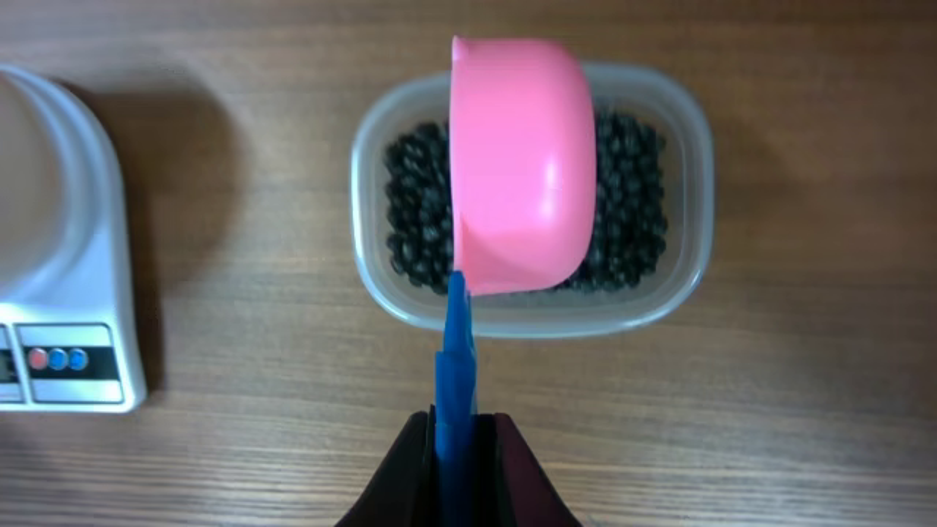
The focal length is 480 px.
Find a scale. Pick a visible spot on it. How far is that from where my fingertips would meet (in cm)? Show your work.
Where the fingertips would meet: pixel (462, 436), depth ≈ 9.5 cm
Scale: pixel (69, 352), depth ≈ 30.1 cm
Ahead = object depth - fingertip depth = 30.1 - 9.5 = 20.6 cm
Right of the fingertips ≈ -25.2 cm
Down from the fingertips ≈ 2.3 cm
Distance = √(ahead² + right² + down²) = √(20.6² + (-25.2)² + 2.3²) = 32.6 cm
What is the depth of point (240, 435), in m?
0.317
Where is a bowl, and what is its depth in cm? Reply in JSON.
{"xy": [545, 314], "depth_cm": 22.5}
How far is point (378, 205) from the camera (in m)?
0.230
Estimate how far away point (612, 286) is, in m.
0.234
